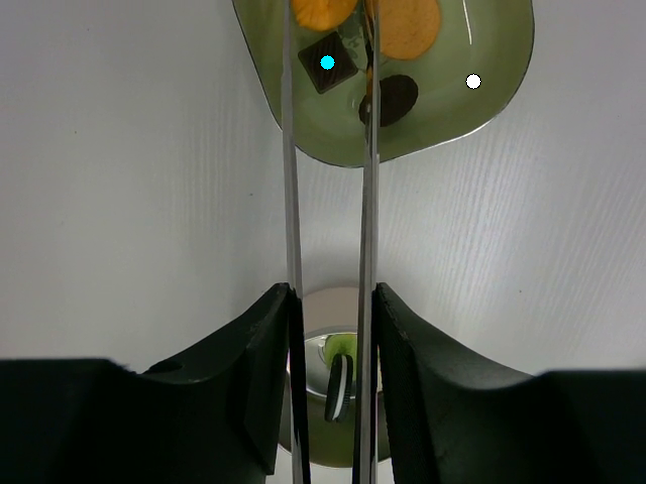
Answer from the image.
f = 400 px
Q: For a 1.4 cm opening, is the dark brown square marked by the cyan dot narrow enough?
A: No.
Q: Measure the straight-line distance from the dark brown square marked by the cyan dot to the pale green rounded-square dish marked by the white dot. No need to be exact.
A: 9 cm.
